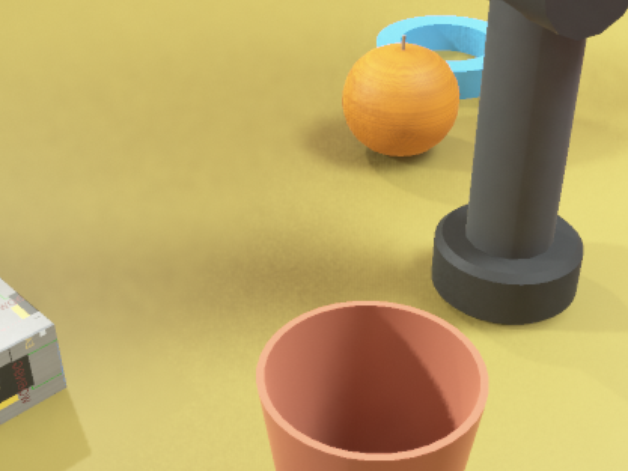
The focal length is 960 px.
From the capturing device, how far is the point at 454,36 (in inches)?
32.61

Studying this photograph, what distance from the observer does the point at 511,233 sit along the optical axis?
0.51 meters

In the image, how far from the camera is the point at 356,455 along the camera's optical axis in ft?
1.05

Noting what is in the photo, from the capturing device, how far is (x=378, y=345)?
0.39 m

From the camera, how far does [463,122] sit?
28.61 inches

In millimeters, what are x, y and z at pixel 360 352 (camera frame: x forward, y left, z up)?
(394, -19, -48)

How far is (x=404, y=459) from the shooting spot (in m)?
0.32

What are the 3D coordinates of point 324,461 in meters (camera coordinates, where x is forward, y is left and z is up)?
(0.324, -0.004, -0.076)

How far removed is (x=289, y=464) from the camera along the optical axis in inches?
13.41

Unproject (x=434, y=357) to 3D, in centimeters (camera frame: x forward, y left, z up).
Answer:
(38.2, -4.8, -4.8)

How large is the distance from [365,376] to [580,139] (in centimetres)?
37.4

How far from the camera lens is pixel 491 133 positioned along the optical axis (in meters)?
0.49

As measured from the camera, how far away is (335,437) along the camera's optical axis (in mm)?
411
